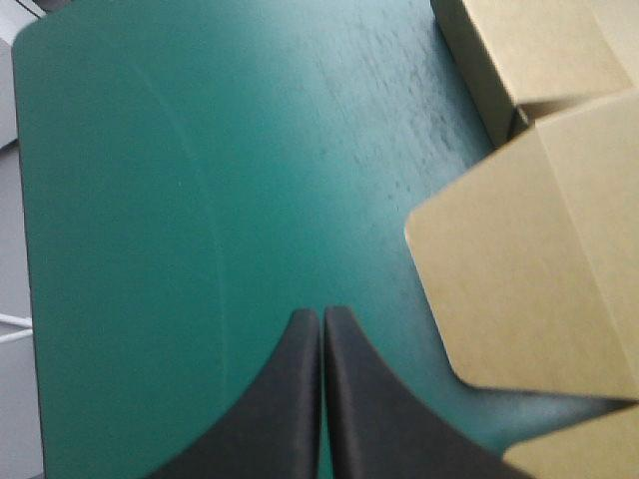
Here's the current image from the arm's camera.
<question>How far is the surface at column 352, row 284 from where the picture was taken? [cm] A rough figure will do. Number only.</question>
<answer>39</answer>
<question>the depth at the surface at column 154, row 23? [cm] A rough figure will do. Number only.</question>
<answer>54</answer>
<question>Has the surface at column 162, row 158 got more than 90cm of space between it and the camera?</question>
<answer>No.</answer>
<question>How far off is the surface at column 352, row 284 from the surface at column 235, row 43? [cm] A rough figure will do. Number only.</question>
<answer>28</answer>
